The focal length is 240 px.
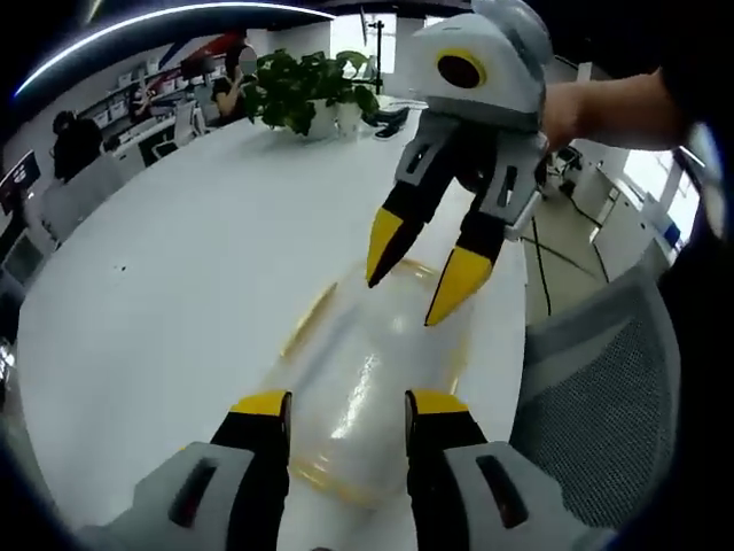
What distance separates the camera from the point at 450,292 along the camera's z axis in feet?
0.410

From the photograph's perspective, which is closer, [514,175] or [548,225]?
[514,175]

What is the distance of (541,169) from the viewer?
0.327 feet

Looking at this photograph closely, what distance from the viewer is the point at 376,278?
0.543 feet

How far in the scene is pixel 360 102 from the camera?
0.514 metres

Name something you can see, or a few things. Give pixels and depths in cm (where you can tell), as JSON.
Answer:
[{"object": "white worktop", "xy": [172, 287], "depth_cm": 26.2}, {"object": "yellow latch", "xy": [307, 323], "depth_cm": 24.4}, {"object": "clear plastic food container", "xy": [365, 379]}]

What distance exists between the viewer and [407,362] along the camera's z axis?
220mm

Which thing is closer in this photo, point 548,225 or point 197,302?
point 197,302

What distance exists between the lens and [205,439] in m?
0.153

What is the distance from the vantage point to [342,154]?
53.4 cm

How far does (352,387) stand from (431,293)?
14.1 cm

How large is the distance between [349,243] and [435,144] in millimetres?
201

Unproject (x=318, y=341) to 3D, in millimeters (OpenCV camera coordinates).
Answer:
(-40, 63, 231)

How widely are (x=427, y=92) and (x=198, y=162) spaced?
2.379ft

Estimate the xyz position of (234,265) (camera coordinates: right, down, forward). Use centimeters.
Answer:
(-16.4, -1.5, 29.1)

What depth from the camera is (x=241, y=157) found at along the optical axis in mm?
543

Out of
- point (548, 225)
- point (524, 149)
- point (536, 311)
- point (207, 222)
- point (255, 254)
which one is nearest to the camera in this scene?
point (524, 149)

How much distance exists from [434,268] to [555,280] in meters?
1.738
